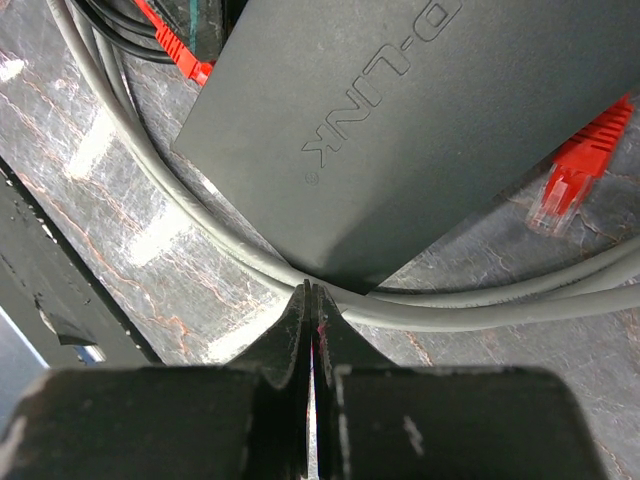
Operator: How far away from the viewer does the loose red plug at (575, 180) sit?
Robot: Approx. 118 millimetres.
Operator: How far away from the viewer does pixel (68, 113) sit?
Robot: Approx. 217 millimetres.
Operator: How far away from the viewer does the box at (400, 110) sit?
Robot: Approx. 119 millimetres.
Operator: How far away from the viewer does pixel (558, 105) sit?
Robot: Approx. 103 millimetres.
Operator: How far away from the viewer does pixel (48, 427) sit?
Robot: Approx. 31 millimetres.
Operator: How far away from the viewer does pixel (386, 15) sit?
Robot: Approx. 111 millimetres.
